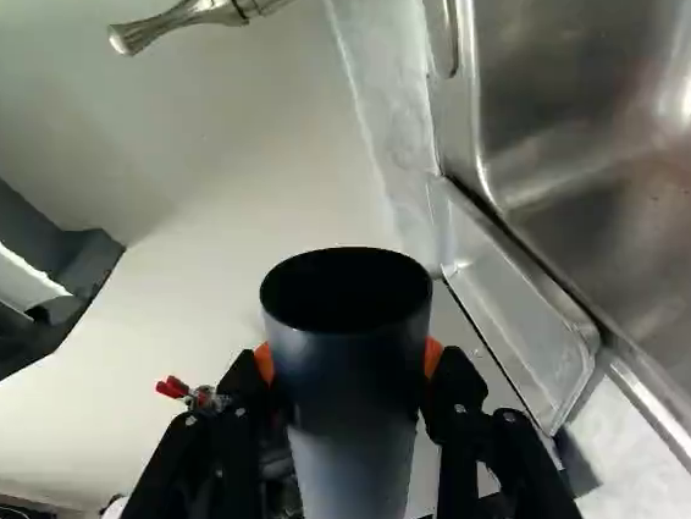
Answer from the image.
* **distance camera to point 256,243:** 21.0 inches
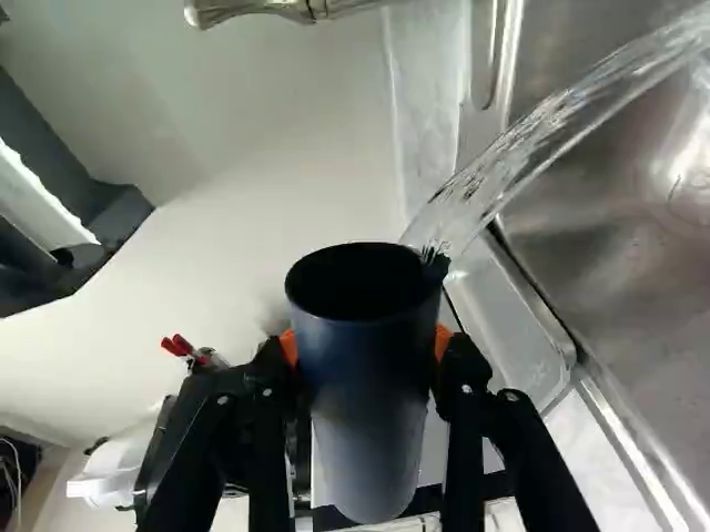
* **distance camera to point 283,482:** 3.5 inches
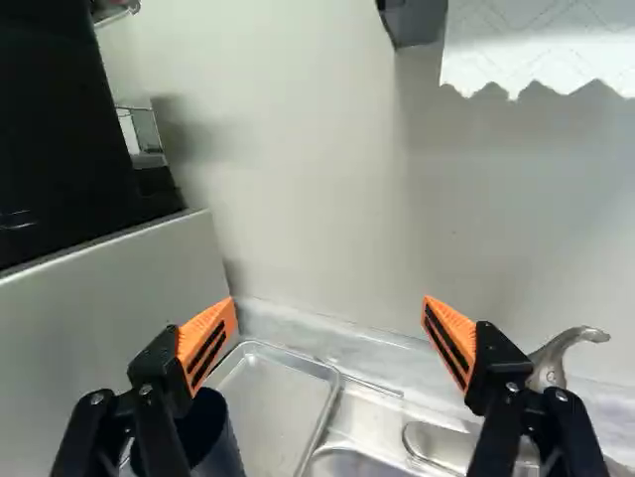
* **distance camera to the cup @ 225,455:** 9.4 inches
